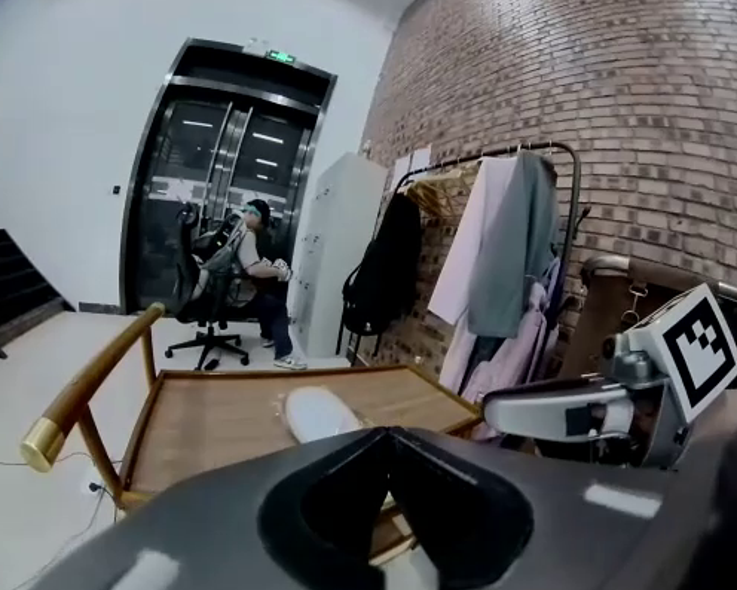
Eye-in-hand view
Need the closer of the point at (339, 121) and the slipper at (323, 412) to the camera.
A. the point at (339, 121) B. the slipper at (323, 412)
B.
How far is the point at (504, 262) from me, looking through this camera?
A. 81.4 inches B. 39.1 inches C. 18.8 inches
C.
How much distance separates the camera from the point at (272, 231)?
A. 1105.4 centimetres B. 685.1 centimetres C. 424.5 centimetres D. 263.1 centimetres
D.
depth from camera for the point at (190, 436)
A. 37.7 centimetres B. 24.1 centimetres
B.
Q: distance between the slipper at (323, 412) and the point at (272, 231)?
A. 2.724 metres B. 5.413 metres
A.
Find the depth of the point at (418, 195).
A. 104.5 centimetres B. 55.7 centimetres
A.
